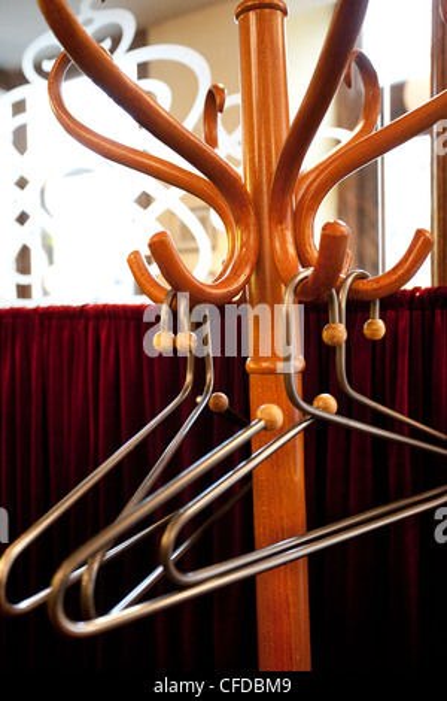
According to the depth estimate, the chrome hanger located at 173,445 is 78.0 cm from the camera.
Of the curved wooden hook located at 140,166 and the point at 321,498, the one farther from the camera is the point at 321,498.
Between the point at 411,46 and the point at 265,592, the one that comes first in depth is the point at 265,592.
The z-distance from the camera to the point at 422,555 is 107.6 cm.
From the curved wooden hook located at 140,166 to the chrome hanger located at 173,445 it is 27.8 cm.
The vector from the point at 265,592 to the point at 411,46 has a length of 69.7 cm.
